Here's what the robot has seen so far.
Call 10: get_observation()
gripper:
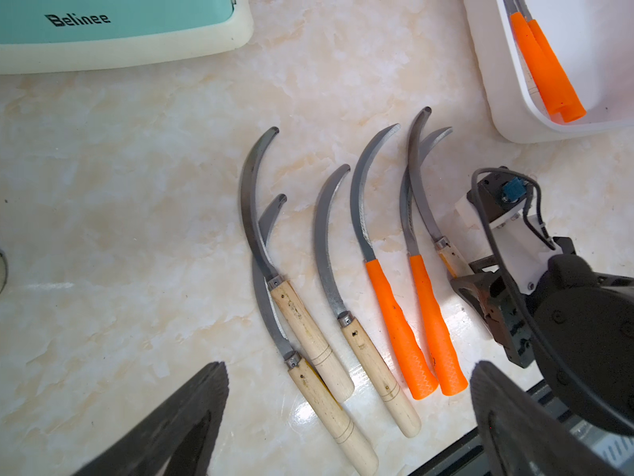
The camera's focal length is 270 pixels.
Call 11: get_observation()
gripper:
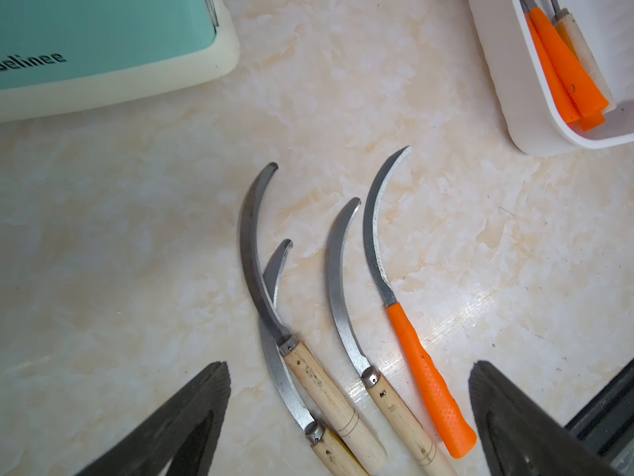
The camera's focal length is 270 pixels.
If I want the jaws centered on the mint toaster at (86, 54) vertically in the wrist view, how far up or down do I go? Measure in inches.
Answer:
Up: 4.2 in.
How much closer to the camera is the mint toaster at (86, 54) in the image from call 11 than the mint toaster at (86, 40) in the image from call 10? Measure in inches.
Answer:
2.0 in.
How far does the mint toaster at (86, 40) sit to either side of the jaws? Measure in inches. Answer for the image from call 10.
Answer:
Left: 9.4 in.
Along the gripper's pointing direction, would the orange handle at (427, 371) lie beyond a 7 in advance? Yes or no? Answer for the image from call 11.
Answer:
No.
